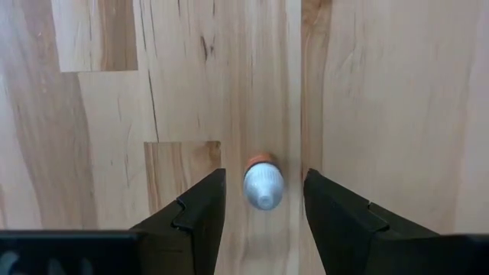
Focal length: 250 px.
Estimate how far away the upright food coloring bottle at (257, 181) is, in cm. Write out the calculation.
True size ≈ 1.9 cm
Endpoints: (243, 181), (284, 181)
Size in pixels = 284 - 243 = 41 px
Depth = focal length * true size / size in pixels = 250 * 1.9 / 41 = 11.6 cm
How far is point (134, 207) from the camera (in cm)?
15.6
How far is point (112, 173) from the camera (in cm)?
15.3
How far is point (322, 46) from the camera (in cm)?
14.2
